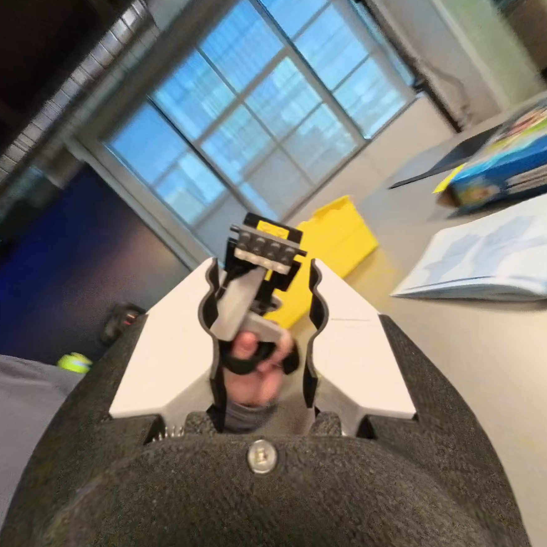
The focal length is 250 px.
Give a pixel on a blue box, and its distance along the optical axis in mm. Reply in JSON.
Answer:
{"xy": [509, 164], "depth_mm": 247}

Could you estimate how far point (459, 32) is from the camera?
8.085ft

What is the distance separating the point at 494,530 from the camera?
4.4 cm

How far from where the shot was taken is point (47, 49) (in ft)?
7.324

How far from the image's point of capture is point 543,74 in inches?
107.27

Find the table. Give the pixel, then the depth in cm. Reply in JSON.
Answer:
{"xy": [451, 355], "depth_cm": 18.1}

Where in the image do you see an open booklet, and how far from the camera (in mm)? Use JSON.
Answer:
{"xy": [483, 264], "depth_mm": 204}

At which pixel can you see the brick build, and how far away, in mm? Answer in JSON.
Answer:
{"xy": [265, 252], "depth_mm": 136}

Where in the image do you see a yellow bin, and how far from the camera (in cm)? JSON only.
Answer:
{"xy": [334, 242], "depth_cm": 43.2}

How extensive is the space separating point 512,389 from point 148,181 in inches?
135.91

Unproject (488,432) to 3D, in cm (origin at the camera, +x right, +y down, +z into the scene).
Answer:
(11.0, 8.2, 13.1)

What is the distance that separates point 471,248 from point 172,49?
3.653 m

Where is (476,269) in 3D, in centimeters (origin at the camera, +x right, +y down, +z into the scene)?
(16.0, -0.2, 20.6)

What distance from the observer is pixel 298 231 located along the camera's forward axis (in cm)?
13.4

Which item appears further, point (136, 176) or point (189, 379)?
point (136, 176)

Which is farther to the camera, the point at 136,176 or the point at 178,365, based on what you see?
the point at 136,176

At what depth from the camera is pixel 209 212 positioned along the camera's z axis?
3053 mm

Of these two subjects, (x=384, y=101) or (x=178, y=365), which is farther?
(x=384, y=101)

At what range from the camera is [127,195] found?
2.882 m

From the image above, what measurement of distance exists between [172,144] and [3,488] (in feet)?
11.008

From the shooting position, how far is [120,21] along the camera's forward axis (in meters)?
2.002

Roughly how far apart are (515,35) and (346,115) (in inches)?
62.66
